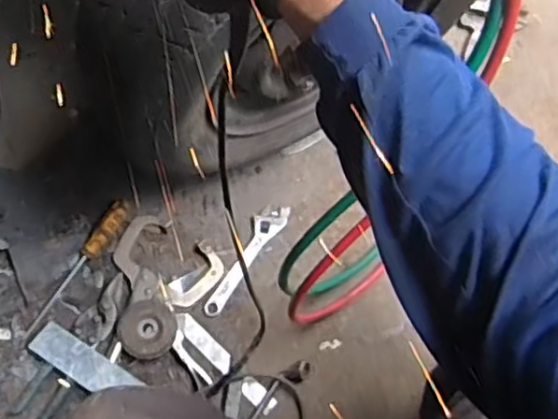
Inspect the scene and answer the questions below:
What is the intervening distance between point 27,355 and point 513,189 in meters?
0.79

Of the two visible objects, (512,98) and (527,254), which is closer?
(527,254)

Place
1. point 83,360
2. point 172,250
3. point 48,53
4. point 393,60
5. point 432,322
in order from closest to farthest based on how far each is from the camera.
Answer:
point 393,60
point 432,322
point 83,360
point 172,250
point 48,53

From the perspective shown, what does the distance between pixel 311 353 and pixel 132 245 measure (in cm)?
31.5

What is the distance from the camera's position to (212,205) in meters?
1.05

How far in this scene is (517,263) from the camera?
36.6 centimetres

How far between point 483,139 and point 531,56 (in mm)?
946

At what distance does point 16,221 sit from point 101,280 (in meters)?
0.15

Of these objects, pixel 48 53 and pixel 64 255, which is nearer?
pixel 64 255

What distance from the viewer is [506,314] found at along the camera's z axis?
36.5cm

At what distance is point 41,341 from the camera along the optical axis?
36.69 inches

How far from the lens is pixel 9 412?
3.032 feet

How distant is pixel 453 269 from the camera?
380 mm

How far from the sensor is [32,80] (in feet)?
3.65

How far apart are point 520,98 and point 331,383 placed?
0.59 m

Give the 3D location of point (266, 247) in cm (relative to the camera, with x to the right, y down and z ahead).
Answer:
(-1.9, 5.8, 103.5)

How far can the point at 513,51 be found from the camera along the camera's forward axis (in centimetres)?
122.5

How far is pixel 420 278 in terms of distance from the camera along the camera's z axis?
0.40 m

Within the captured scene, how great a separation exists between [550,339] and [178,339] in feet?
2.31

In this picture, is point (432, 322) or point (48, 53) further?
point (48, 53)

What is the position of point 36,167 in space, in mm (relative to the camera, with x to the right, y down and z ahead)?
(-373, -64, 1030)

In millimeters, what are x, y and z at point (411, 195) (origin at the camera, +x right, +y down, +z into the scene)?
(75, -8, 379)

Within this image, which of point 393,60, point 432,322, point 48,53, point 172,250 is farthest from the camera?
point 48,53
